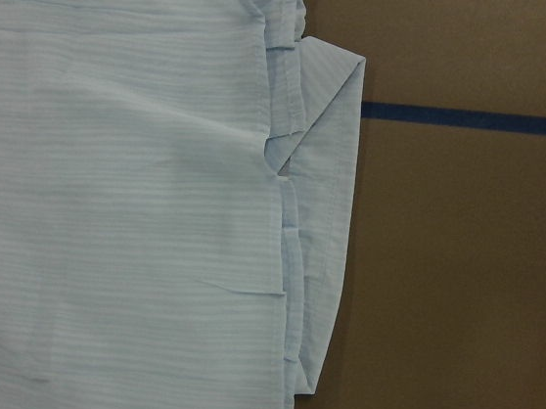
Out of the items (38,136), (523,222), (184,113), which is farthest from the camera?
(38,136)

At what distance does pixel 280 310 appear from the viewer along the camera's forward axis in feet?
0.894

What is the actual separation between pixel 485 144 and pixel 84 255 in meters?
0.257

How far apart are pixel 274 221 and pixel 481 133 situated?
5.09 inches

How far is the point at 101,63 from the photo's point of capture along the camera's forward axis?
0.991 feet

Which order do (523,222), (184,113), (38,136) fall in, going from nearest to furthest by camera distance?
(523,222)
(184,113)
(38,136)

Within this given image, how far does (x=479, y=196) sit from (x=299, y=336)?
13.1 centimetres

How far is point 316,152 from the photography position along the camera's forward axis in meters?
0.270

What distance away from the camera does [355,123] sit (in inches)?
10.42

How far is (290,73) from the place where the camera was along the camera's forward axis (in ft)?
0.886

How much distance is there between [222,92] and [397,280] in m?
0.157

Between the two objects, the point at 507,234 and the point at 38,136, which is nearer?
the point at 507,234

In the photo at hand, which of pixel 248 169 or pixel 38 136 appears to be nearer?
pixel 248 169

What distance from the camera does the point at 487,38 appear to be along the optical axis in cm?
25.1

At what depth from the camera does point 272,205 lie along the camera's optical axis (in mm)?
275

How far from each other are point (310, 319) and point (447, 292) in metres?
0.080

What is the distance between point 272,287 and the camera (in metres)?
0.274

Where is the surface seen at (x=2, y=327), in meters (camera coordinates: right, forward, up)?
(-0.185, 0.315, -0.084)

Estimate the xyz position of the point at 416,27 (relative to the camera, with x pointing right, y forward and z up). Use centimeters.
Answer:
(8.3, 25.9, 10.2)

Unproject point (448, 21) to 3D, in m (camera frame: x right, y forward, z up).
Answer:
(0.101, 0.255, 0.105)

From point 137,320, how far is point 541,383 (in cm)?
24.1

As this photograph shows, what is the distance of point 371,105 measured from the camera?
0.865 feet

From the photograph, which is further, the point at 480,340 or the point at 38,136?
the point at 38,136
